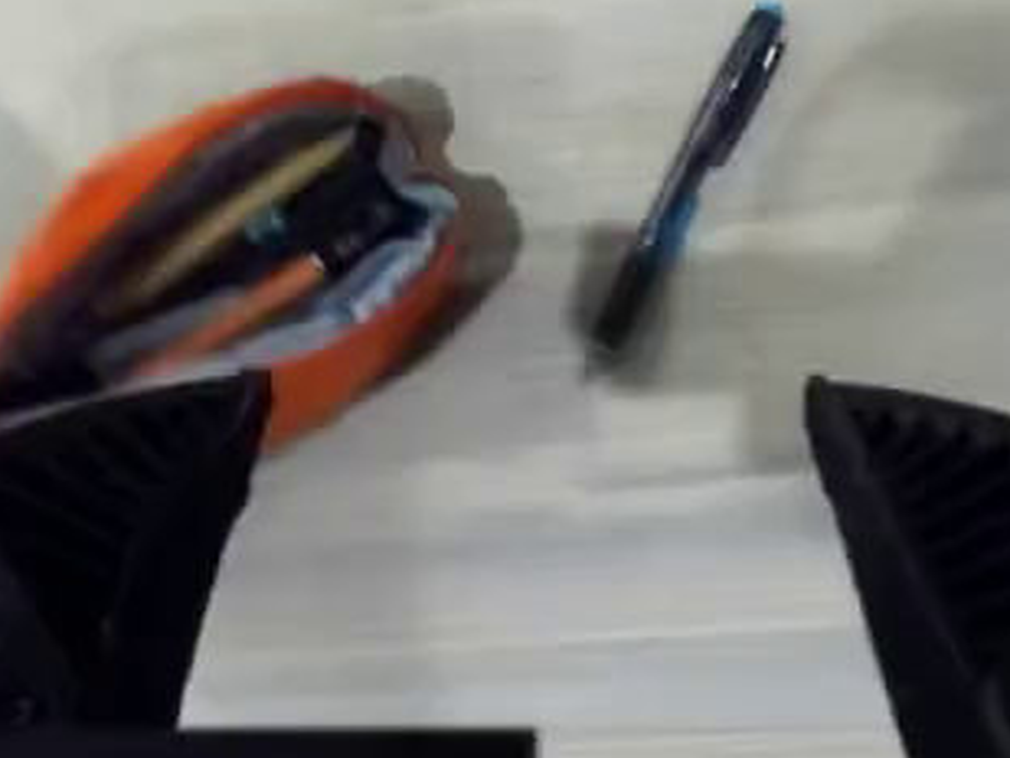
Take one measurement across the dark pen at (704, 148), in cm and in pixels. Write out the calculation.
Actual span ≈ 13.9 cm
Opposite edges: (592, 362), (780, 6)
Span in the image = √((780 − 592)² + (362 − 6)²) = 403 px
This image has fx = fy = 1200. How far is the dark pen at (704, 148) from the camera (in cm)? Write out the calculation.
Depth = focal length × actual span ÷ span in the image = 1200 × 13.9 ÷ 403 = 41.4 cm
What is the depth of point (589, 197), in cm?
42.6
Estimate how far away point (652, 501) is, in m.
0.433
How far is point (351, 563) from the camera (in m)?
0.461
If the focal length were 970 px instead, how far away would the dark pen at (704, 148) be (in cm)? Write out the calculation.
Depth = focal length × actual span ÷ span in the image = 970 × 13.9 ÷ 403 = 33.5 cm
